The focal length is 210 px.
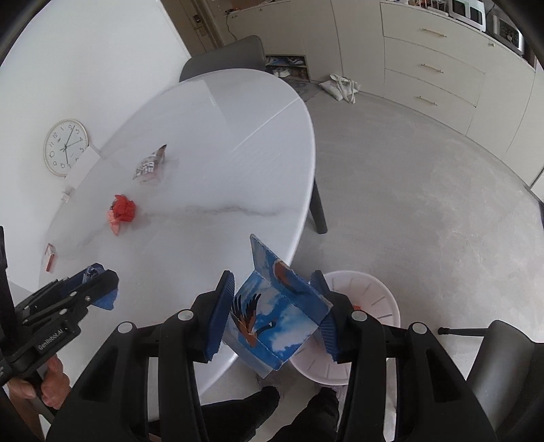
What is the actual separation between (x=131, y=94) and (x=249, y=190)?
906 millimetres

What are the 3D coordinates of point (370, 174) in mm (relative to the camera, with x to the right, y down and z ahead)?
(589, -294, 1129)

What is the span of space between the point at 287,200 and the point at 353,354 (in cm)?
23.2

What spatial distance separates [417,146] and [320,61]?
1.179 meters

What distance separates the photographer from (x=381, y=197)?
1044 mm

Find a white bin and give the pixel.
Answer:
(367, 306)

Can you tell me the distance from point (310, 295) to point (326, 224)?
1.013 metres

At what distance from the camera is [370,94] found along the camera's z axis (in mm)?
1456

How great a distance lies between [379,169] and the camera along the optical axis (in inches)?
44.36

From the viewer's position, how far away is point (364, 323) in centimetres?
7.0

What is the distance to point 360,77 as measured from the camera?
1375mm

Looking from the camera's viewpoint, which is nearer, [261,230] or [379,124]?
[261,230]

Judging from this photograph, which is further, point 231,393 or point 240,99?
point 231,393

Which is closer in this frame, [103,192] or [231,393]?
[103,192]

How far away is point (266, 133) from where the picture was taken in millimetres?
360

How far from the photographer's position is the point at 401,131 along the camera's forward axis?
121.4 centimetres

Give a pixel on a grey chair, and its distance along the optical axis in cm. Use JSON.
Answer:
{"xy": [231, 54], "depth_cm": 66.6}

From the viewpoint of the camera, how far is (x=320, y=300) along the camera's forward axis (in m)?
0.084

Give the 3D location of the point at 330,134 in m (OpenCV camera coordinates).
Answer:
(0.424, -0.638, 1.361)

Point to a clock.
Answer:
(65, 146)
